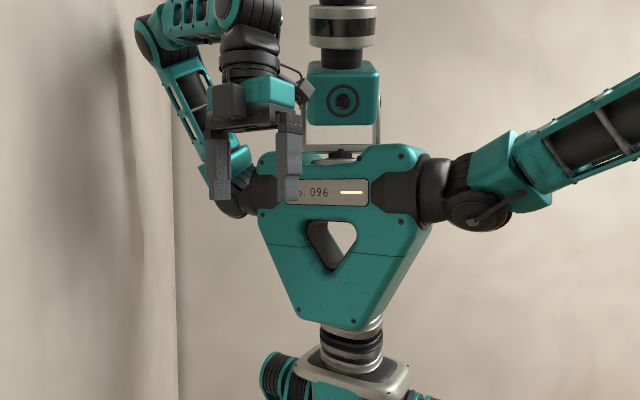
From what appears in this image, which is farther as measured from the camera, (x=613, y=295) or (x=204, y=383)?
(x=613, y=295)

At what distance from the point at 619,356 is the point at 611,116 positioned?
2.00 meters

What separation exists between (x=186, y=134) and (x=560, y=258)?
5.461 ft

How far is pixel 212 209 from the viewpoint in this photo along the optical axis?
1.28 m

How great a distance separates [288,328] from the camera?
53.65 inches

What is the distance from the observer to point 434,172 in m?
0.51

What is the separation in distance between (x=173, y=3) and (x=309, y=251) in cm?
42.5

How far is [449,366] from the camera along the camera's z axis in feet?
5.05

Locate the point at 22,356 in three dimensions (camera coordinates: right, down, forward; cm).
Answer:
(-26.1, 13.7, 32.3)

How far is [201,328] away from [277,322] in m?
0.27

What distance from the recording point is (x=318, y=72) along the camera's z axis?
1.779 feet

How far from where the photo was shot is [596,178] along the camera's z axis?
1687mm

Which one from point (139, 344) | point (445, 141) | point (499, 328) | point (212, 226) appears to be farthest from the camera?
point (499, 328)

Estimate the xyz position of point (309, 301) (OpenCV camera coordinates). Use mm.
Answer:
(-18, 172, 623)

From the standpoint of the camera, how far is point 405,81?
4.698 ft

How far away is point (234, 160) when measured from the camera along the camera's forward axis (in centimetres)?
69.8

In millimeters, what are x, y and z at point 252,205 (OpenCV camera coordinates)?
(-123, 10, 671)

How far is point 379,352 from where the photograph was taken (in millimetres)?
670

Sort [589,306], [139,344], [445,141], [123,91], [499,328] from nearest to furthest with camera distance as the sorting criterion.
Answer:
[123,91] → [139,344] → [445,141] → [499,328] → [589,306]

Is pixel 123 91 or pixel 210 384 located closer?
pixel 123 91

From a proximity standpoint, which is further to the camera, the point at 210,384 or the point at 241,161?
the point at 210,384

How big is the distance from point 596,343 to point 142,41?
7.115 feet

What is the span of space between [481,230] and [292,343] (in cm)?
104.5
